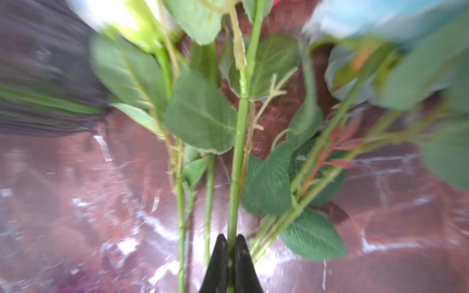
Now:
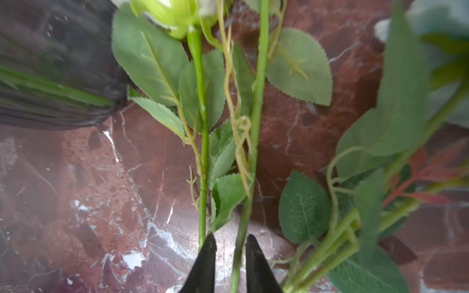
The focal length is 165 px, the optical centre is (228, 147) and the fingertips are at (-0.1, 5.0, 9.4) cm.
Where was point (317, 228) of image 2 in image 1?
[272, 200]
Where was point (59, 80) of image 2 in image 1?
[54, 95]
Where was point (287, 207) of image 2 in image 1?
[245, 185]
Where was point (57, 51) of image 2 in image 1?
[51, 72]
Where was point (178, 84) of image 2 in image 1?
[150, 90]
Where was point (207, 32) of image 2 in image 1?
[170, 47]
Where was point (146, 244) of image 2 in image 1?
[137, 231]
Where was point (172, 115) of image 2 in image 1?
[146, 116]
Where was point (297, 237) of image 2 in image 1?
[256, 209]
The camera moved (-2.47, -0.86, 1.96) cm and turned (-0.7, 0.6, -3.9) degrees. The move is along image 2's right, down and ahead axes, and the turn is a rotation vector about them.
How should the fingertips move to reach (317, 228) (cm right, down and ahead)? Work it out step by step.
Same point in image 1: (272, 200)
Lens distortion: small
With the camera's turn undone = (272, 200) rotated by (0.7, -0.6, 3.9) degrees = (266, 200)
Parallax in x = 266 - 317 = -51 px
Pixels from centre = 266 - 228 = 38 px
Depth = (focal length * move right - pixels from centre * move ahead) / parallax = (165 * (-2.47) - 38 * 1.96) / (-51) = (-407.55 - 74.48) / (-51) = -482.03 / (-51) = 9.5 cm
Right of the camera: about 5.1 cm
Down from the camera: about 4.3 cm
Offset = (right, down, depth) - fingertips = (5.1, 4.3, 9.5) - (-0.1, 5.0, 9.4) = (5.2, -0.7, 0.1) cm
Is that point where the fingertips would close? no
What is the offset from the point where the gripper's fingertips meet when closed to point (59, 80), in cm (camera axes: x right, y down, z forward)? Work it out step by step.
Same point in image 1: (54, 95)
Lens distortion: small
With the camera's turn undone = (54, 95) rotated by (0.7, -0.6, 3.9) degrees = (54, 80)
Parallax in x = 54 - 59 = -5 px, too small to triangulate
Depth: about 9.0 cm
Right of the camera: about -9.2 cm
Down from the camera: about -3.4 cm
Offset = (right, down, depth) - fingertips = (-9.2, -3.4, 9.0) - (-0.1, 5.0, 9.4) = (-9.1, -8.4, -0.4) cm
Is that point where the fingertips would close? no
